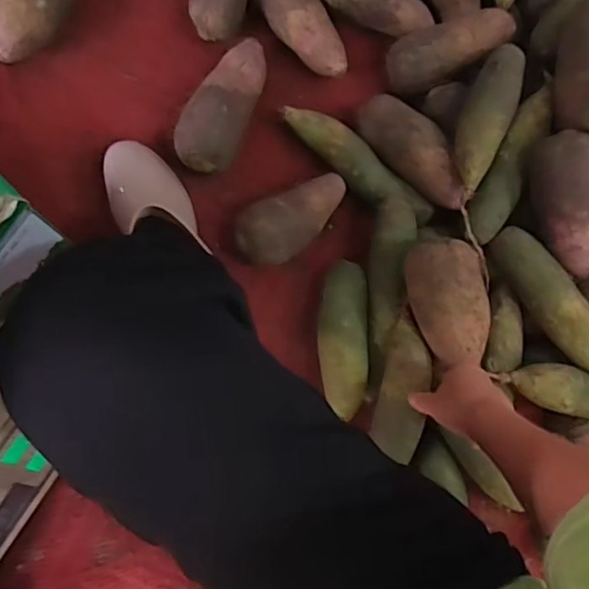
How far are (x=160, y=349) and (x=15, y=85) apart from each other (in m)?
0.57

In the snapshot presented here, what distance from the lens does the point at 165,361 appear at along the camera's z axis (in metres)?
0.27

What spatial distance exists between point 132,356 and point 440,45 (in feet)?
1.98

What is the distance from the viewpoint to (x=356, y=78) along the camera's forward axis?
0.73 meters

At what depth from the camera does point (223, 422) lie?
0.953ft

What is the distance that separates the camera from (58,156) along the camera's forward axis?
696 millimetres

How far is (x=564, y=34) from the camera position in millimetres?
677

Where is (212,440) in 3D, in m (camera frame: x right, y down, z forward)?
(-0.044, 0.078, 0.290)

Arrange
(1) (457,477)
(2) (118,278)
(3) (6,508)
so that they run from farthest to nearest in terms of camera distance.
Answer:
(1) (457,477), (3) (6,508), (2) (118,278)

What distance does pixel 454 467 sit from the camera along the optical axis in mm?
668

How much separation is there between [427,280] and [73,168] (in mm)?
461

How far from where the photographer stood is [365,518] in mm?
375

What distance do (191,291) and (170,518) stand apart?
12.2 centimetres

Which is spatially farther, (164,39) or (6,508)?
(164,39)

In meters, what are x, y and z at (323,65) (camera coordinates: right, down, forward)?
(0.037, -0.286, 0.698)

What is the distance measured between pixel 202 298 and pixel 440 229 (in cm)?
47.9

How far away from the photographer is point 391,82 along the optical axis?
0.73 meters

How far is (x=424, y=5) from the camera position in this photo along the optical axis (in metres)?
0.73

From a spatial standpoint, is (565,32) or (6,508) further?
(565,32)

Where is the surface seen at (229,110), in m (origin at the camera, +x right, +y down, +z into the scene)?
(-0.075, -0.212, 0.641)

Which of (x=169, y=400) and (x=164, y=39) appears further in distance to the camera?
(x=164, y=39)

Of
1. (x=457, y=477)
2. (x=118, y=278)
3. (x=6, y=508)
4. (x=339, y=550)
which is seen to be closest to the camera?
(x=118, y=278)

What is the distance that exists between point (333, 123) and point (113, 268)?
0.51 m
